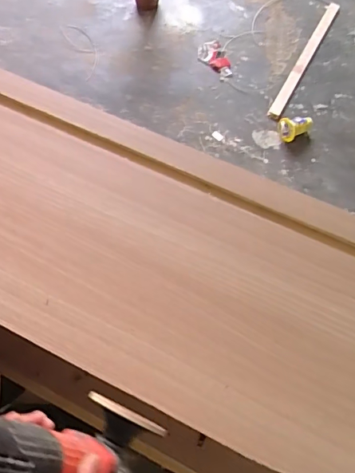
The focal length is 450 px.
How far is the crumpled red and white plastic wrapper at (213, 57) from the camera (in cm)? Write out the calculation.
Endpoints: (203, 43), (227, 79)
True size ≈ 14.8 cm
Size in the image = √((227 − 203)² + (79 − 43)²) = 43 px
Distance from the camera = focal length × true size / size in the image = 450 × 14.8 / 43 = 154.9 cm
